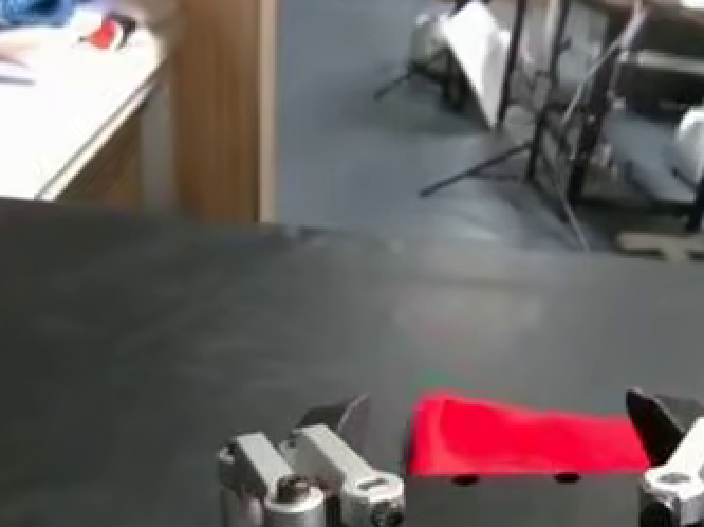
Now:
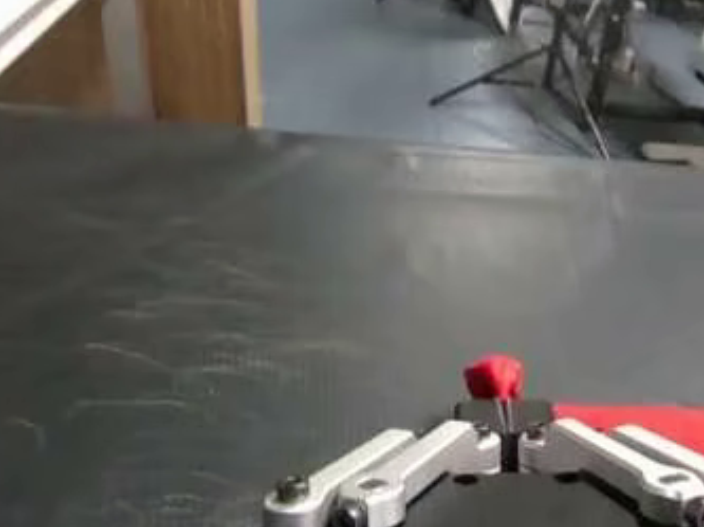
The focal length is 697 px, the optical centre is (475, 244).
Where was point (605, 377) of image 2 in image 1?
[523, 398]
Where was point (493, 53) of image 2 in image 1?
[481, 149]
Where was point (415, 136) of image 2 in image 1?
[406, 226]
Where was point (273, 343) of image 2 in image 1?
[298, 370]
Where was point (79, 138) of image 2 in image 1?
[156, 229]
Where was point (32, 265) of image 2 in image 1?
[134, 316]
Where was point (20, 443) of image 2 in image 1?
[140, 423]
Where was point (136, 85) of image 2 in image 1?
[163, 180]
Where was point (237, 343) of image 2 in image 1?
[274, 369]
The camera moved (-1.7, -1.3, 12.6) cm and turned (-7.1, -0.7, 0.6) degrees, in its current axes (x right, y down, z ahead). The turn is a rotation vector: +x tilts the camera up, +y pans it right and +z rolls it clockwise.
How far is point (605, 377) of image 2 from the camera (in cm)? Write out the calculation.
In image 1: (523, 398)
Lens distortion: small
With the camera's turn undone = (523, 398) rotated by (7.1, 0.7, -0.6) degrees = (532, 309)
Shift in x = 532 - 605 = -73 px
Pixels from centre = 532 - 475 = 57 px
Depth = (focal length * move right - pixels from centre * move ahead) / shift = (697 * (-1.7) - 57 * 12.6) / (-73) = (-1184.9 - 718.2) / (-73) = -1903.1 / (-73) = 26.1 cm
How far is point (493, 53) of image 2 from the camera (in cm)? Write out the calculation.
In image 1: (481, 149)
Lens distortion: small
With the camera's turn undone = (481, 149) rotated by (7.1, 0.7, -0.6) degrees = (488, 59)
Shift in y = 59 - 53 = 6 px, too small to triangulate
Estimated depth ~ 266.8 cm
